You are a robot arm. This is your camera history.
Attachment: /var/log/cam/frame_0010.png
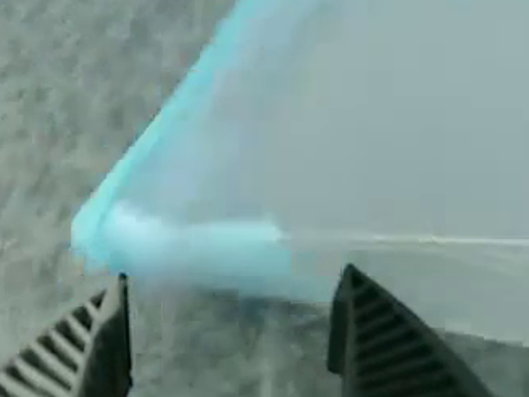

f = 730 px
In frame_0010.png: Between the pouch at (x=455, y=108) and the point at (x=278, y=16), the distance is 6 centimeters.
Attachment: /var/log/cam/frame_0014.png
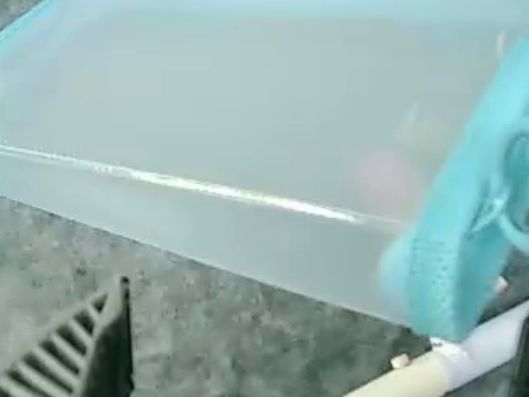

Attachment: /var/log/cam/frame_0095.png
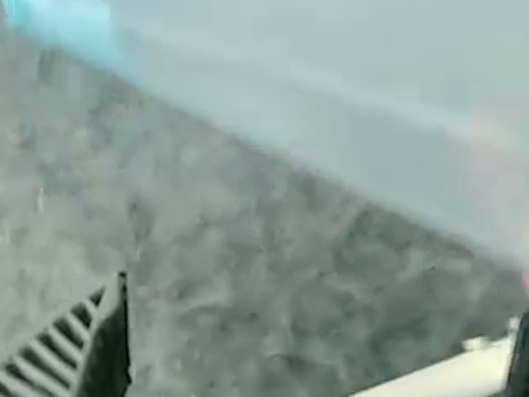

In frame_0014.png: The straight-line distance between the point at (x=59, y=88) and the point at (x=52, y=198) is 5 centimeters.
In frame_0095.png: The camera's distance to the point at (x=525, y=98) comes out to 22 centimeters.
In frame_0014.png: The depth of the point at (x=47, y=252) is 24 centimeters.
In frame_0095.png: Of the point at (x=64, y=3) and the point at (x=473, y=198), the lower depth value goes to the point at (x=473, y=198).
